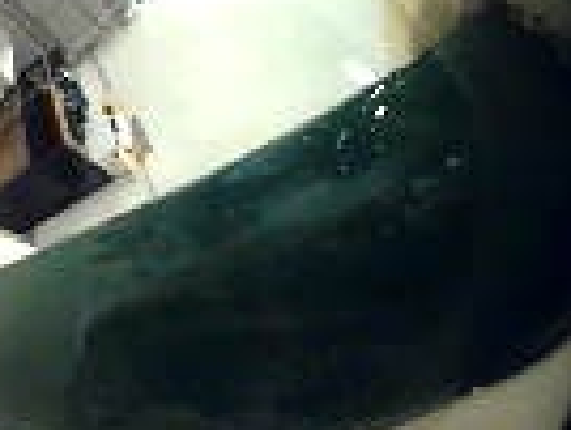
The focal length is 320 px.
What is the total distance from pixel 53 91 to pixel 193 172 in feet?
2.702

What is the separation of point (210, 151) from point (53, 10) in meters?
1.383

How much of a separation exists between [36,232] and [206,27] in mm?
1600

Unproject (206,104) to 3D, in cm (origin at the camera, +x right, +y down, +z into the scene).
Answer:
(-34.8, -54.8, 159.2)

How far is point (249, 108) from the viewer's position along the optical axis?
1.558m

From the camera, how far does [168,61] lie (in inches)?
67.49

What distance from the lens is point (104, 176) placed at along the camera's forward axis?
1.443 meters

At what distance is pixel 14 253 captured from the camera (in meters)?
0.526

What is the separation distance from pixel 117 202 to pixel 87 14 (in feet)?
4.366

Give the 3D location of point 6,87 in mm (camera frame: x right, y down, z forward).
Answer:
(-1386, -749, 1199)

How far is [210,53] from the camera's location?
5.545 feet

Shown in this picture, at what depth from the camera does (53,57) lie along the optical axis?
139.3cm

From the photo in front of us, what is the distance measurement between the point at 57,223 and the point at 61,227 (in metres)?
0.047

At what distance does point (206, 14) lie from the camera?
178.9 cm

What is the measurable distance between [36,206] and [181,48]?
1.253 metres

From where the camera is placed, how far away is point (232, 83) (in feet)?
5.288

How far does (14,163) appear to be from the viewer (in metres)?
1.096

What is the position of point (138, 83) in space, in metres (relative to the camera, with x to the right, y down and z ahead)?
(-0.767, -0.789, 1.699)
